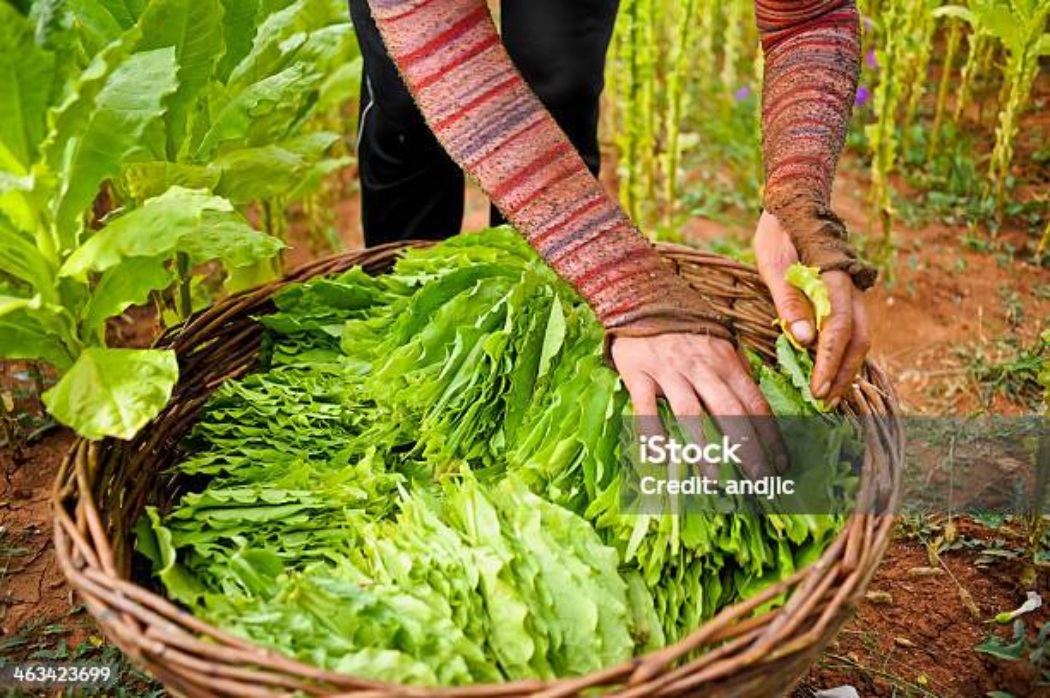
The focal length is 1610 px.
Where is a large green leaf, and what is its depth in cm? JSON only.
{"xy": [174, 235], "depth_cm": 157.3}
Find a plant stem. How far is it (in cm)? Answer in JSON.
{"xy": [944, 86], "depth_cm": 294.3}
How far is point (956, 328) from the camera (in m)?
2.564
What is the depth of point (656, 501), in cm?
156.1
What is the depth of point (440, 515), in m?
1.629
